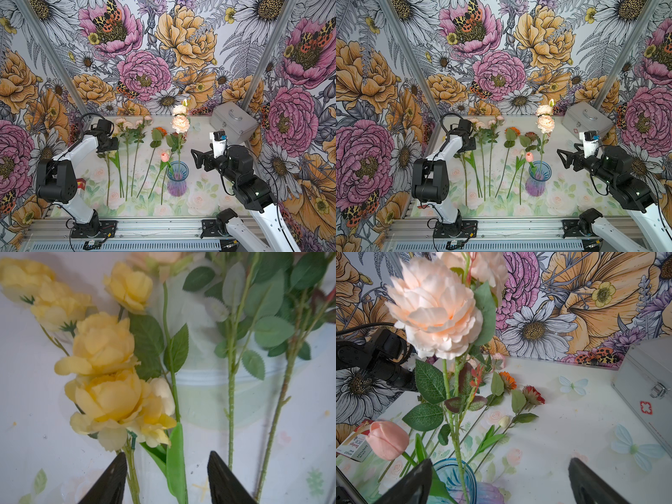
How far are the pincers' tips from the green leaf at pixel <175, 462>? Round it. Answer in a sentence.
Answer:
Right now, the green leaf at pixel <175, 462> is 8 cm from the gripper tips.
